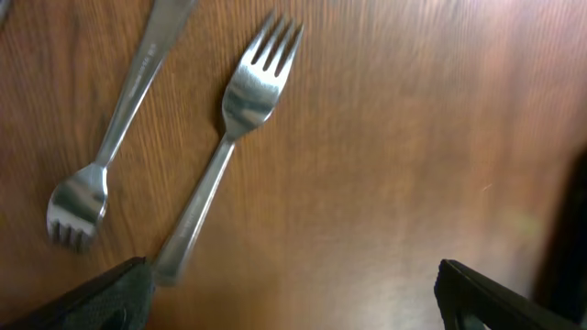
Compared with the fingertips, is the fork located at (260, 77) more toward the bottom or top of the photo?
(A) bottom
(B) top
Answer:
B
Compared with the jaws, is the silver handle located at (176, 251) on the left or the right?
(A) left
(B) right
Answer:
A
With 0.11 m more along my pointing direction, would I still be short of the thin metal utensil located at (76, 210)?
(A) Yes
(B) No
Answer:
B
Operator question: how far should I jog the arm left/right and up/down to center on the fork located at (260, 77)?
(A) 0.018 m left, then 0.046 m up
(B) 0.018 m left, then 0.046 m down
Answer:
A
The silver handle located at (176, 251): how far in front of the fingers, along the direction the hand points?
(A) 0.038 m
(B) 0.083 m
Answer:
B
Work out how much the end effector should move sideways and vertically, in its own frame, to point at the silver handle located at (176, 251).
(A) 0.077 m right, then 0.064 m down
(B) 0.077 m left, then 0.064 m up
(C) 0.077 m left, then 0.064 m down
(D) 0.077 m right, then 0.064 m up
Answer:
C
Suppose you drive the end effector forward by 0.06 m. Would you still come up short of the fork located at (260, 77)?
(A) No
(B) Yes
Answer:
B
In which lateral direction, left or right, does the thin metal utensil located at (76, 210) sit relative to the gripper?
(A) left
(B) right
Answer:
A
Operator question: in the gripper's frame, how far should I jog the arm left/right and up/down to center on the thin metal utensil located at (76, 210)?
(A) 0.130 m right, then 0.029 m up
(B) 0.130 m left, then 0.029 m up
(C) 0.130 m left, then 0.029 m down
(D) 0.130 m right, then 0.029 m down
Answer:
C
